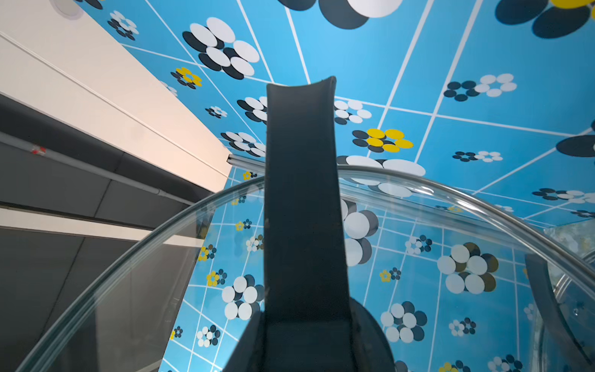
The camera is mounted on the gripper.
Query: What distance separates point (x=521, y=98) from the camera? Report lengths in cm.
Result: Around 29.0 cm
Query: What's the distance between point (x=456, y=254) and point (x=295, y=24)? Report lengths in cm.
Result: Around 70.7 cm
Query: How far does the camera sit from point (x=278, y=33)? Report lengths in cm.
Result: Around 32.8 cm
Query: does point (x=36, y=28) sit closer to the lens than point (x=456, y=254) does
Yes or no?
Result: No
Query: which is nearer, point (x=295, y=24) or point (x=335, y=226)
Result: Point (x=335, y=226)
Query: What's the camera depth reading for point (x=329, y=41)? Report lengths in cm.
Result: Around 30.9 cm
